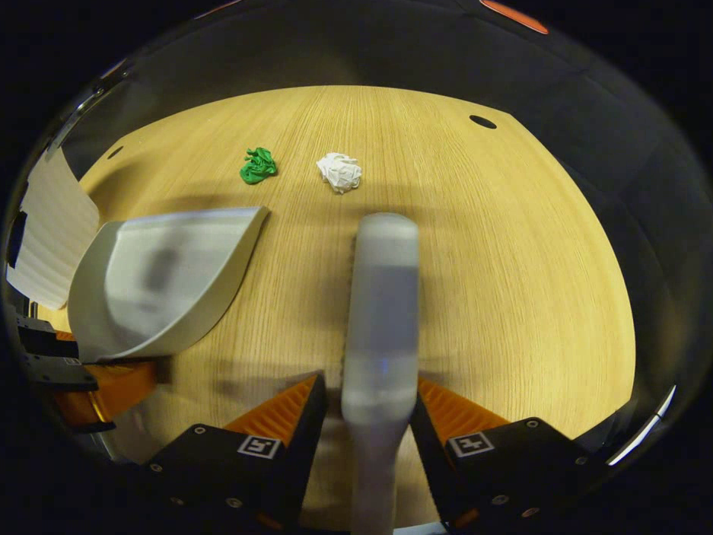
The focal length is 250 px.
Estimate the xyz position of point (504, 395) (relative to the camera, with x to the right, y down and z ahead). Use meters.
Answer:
(0.105, 0.102, 0.127)

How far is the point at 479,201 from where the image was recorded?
205mm

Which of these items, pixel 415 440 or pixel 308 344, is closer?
pixel 415 440

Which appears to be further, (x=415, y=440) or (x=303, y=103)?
(x=303, y=103)

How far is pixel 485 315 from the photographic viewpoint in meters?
0.15

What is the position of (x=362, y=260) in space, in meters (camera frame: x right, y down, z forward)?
(0.003, -0.004, 0.134)

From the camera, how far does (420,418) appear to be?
9.6 centimetres

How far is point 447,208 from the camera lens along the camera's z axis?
198mm

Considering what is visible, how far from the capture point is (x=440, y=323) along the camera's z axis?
152mm

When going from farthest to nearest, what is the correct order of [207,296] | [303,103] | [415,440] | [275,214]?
1. [303,103]
2. [275,214]
3. [207,296]
4. [415,440]

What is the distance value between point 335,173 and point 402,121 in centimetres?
17.7

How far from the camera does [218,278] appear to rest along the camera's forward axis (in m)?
0.13

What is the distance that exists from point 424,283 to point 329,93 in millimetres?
389

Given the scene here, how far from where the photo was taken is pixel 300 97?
30.3 centimetres

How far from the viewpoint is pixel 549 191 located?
22.5 cm

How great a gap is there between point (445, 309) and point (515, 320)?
2.42 inches

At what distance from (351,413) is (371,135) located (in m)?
0.30
